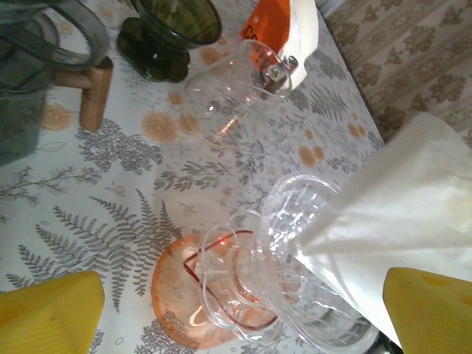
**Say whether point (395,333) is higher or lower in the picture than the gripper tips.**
lower

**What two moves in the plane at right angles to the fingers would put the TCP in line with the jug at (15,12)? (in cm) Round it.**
10 to the left, then 8 up

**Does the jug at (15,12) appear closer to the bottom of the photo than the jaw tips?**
no

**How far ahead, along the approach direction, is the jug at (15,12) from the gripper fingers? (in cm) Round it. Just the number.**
7

